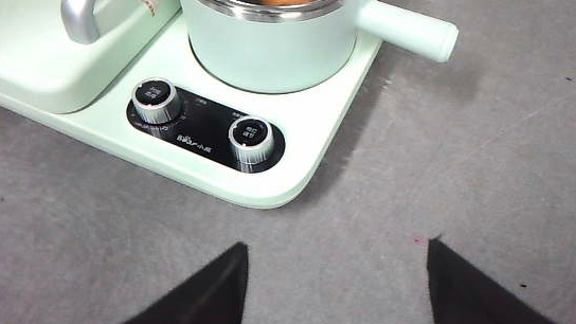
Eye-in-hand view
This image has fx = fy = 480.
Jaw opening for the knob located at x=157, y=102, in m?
~0.033 m
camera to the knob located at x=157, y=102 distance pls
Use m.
~0.368 m
